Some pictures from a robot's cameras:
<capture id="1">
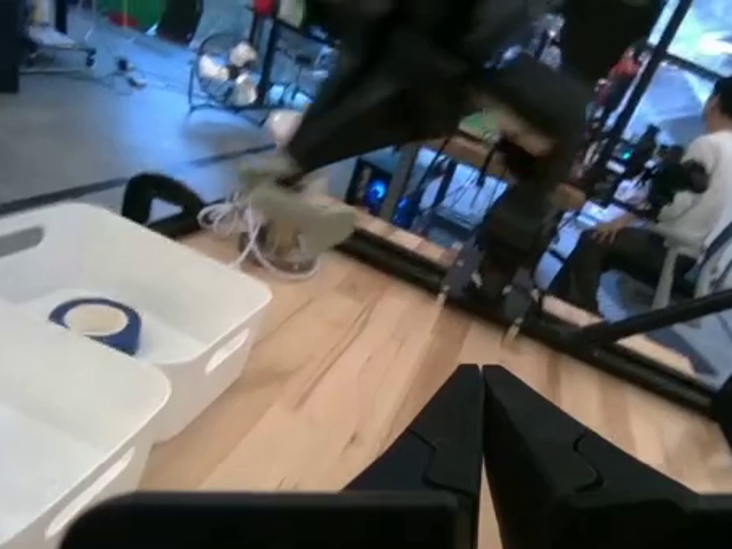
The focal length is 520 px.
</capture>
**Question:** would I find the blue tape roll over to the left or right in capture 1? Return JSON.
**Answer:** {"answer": "left"}

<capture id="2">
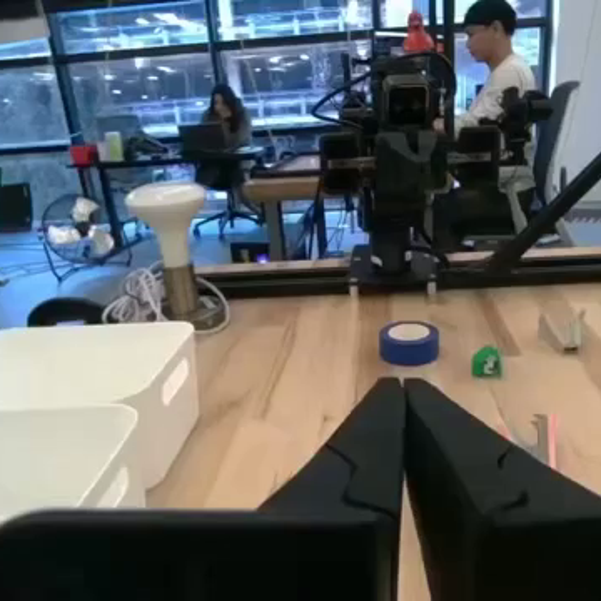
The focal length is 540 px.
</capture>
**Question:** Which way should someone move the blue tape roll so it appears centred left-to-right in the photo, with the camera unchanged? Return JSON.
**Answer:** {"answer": "left"}

